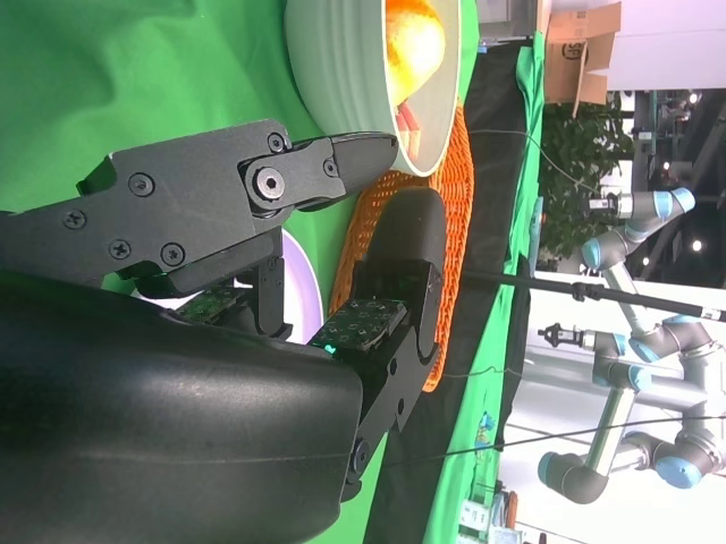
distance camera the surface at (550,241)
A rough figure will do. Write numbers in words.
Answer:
Four hundred forty-three centimetres.
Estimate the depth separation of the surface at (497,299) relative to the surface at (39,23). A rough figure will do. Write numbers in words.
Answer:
Eighty-five centimetres.
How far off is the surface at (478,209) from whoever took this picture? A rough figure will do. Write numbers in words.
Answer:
One hundred twelve centimetres.
